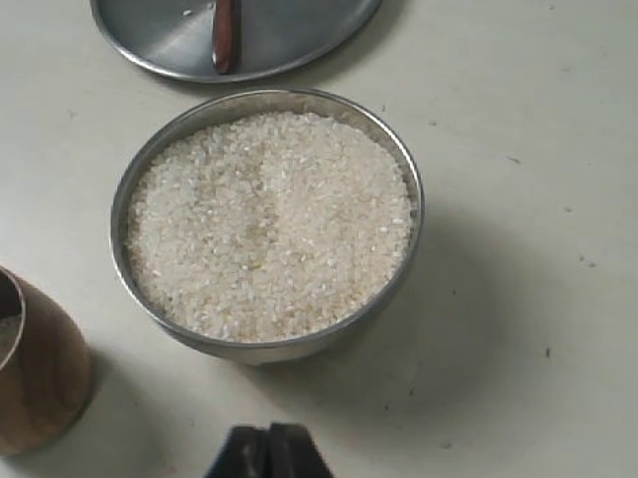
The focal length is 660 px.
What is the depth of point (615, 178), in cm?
34.9
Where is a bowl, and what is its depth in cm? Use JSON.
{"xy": [228, 108], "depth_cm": 32.6}
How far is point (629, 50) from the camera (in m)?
0.387
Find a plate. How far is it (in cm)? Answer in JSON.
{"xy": [162, 34], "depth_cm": 43.3}
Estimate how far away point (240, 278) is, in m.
0.281
